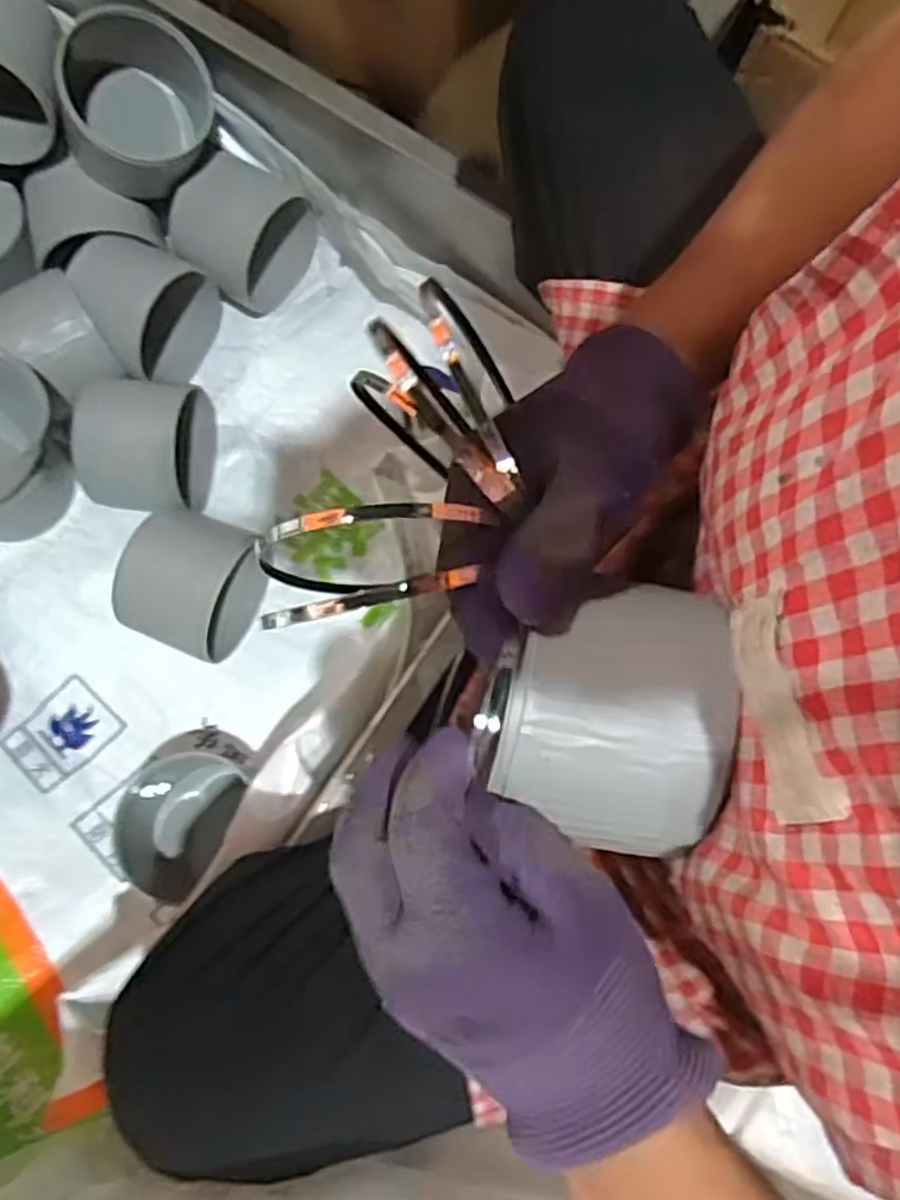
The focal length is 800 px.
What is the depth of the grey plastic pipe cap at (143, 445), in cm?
67.1
